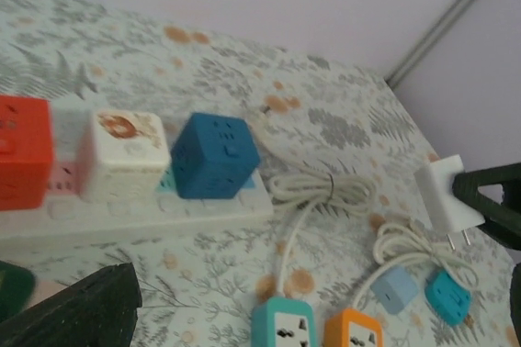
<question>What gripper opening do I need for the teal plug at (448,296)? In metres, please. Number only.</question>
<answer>0.066</answer>
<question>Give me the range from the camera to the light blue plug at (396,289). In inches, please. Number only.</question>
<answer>17.9</answer>
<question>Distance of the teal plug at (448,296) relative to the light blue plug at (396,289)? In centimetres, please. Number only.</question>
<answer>10.5</answer>
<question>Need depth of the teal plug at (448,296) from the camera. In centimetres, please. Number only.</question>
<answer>51.4</answer>
